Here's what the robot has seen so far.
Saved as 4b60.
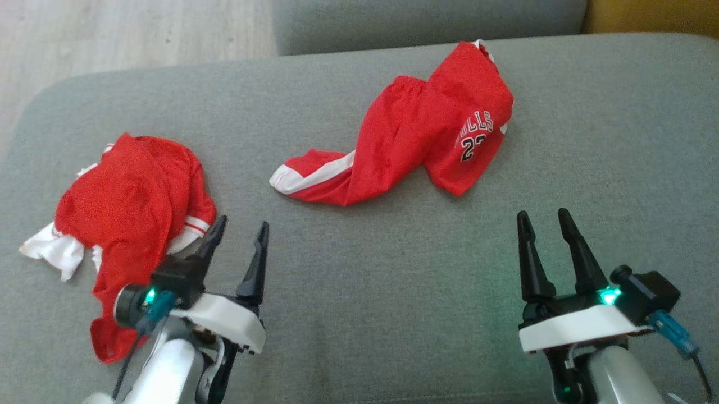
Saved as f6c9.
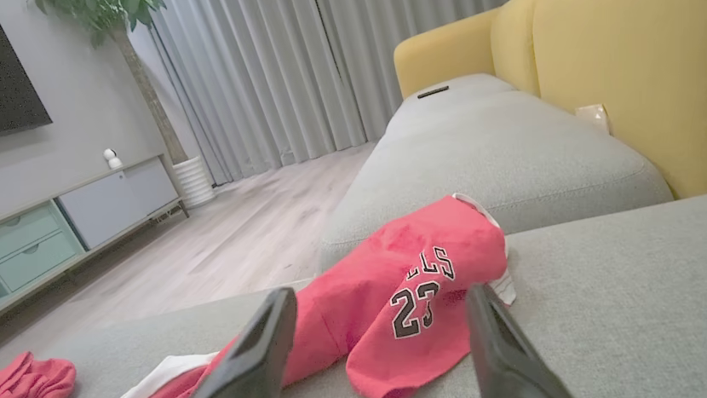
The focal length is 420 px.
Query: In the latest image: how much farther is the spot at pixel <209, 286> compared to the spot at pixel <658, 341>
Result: 1.5 m
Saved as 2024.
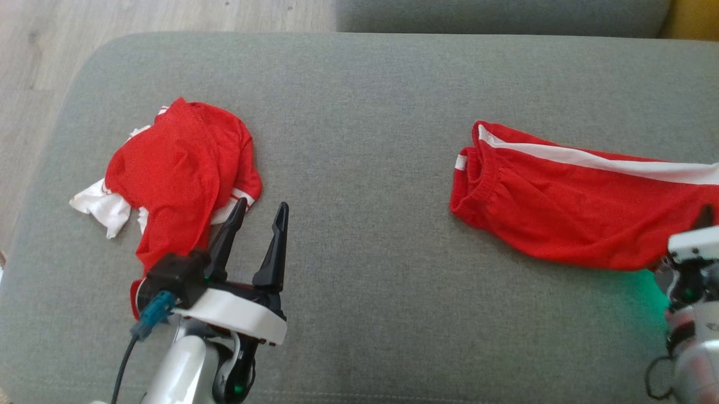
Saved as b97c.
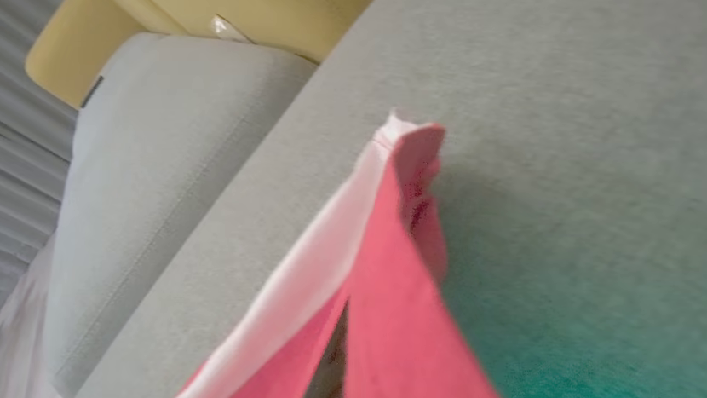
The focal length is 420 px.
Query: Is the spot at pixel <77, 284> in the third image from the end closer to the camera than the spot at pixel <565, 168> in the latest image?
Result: no
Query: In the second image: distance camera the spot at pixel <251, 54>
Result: 3.9 m
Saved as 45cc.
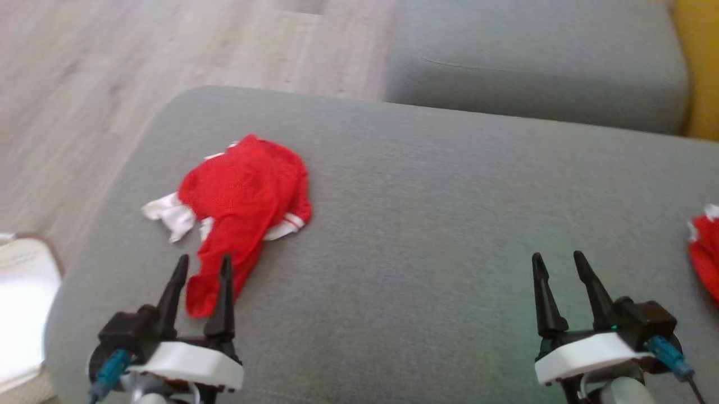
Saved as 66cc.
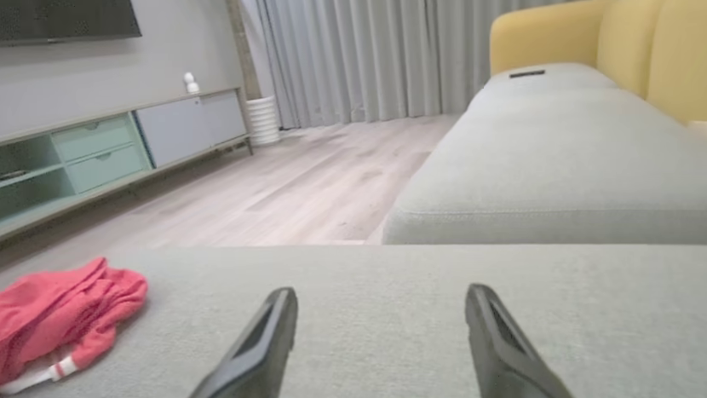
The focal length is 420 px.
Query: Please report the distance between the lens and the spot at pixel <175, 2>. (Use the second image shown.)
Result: 3.9 m
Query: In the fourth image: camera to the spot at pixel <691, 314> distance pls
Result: 0.1 m
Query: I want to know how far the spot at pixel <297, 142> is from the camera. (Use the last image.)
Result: 3.5 m
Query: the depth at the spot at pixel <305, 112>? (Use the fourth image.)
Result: 0.3 m
